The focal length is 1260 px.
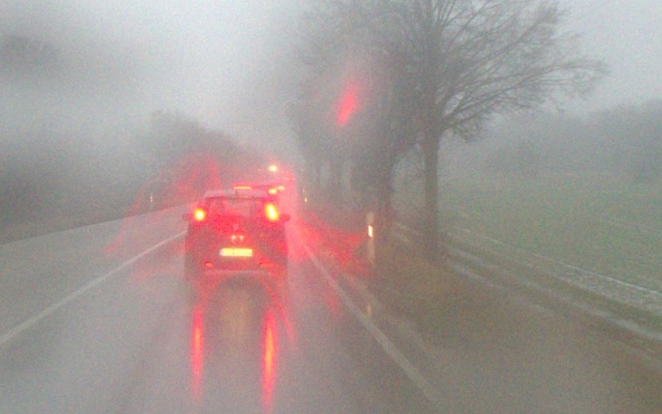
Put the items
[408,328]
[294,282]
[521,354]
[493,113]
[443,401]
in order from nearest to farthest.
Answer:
[443,401], [521,354], [408,328], [294,282], [493,113]

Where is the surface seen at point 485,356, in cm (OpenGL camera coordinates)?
(144, -133, -1193)

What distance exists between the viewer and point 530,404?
949cm

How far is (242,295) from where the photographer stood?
62.2ft

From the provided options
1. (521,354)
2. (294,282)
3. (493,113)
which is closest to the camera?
(521,354)

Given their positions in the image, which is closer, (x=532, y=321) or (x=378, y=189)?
(x=532, y=321)

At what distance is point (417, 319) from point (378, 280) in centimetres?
827

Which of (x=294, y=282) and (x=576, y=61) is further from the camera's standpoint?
(x=576, y=61)

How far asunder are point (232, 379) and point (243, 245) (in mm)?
1928

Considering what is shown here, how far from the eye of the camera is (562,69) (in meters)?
41.7

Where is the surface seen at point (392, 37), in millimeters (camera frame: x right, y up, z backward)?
(2036, 5367, -41943)

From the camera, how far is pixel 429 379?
10093mm

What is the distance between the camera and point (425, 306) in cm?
1633

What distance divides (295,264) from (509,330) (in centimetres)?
629

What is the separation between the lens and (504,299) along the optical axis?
647 inches

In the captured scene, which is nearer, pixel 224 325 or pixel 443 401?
pixel 443 401

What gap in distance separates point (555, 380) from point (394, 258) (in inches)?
537

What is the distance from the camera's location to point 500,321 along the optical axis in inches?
526

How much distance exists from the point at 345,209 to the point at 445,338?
1056 cm

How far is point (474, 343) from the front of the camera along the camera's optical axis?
13.1 m

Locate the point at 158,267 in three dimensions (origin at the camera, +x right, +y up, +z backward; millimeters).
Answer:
(-2617, -876, -18952)

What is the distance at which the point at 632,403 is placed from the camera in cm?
876

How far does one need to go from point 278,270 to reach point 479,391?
9415 millimetres
